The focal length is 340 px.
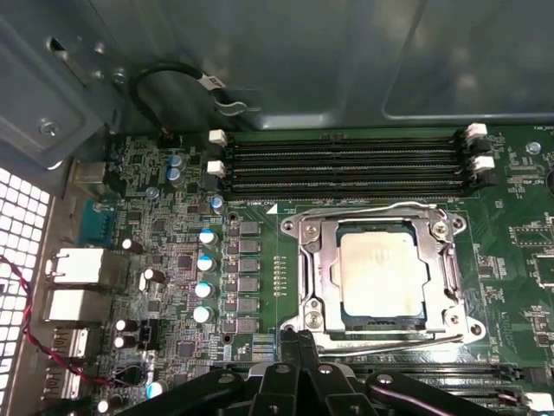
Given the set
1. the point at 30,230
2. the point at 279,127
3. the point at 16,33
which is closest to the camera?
the point at 16,33

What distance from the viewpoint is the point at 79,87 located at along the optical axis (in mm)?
146

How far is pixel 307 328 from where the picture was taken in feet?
0.527

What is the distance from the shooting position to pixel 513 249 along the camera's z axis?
0.184 m

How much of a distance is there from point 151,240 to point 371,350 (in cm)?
13.3

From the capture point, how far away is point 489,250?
18.4cm

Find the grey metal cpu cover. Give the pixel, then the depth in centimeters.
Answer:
(315,259), 18.2 centimeters

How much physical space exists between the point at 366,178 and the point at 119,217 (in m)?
0.147

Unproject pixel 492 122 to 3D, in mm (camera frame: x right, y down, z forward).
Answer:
(131, -54, 207)

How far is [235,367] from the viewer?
0.171 m

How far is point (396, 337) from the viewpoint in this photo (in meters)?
0.170

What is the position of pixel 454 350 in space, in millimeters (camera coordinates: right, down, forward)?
(88, 69, 168)

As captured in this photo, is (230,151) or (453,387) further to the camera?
(230,151)

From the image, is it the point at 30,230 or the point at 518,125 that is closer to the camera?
the point at 30,230

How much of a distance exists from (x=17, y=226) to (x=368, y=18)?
174 mm

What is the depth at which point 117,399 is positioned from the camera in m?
0.166

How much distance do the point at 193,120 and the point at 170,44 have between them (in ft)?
0.182

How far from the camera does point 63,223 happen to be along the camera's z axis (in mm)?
173
